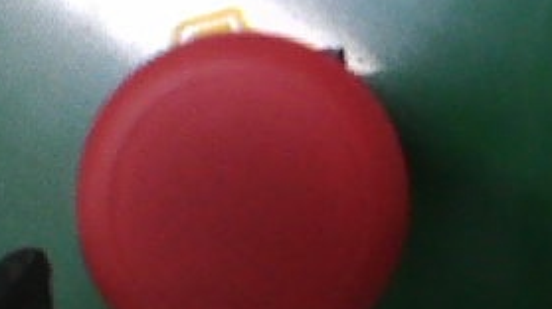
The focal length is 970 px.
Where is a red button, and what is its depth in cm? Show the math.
Position in the image: (244, 181)
Edge pixels: (78, 203), (406, 203)
Span in the image = 406 - 78 = 328 px
Real span ≈ 3.7 cm
Distance = focal length × real span / span in the image = 970 × 3.7 / 328 = 10.9 cm
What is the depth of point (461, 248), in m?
0.184
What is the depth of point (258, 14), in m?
0.186
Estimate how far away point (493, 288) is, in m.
0.183
